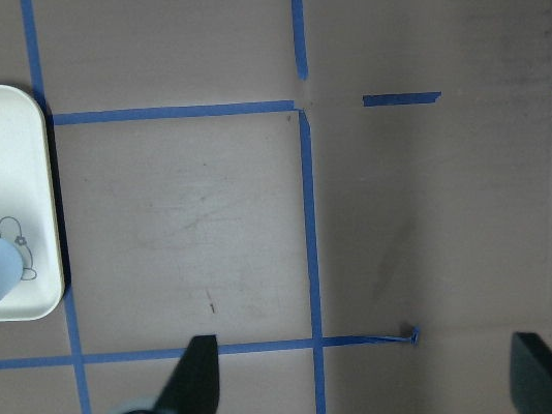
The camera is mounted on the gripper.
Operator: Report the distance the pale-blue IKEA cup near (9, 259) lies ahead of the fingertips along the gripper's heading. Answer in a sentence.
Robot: I'd say 28.0 centimeters.
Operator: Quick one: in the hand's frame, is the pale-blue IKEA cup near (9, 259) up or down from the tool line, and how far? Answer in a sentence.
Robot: Go 5.8 centimeters down.
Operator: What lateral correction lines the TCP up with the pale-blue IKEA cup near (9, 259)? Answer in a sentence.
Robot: I'd say 31.2 centimeters left.
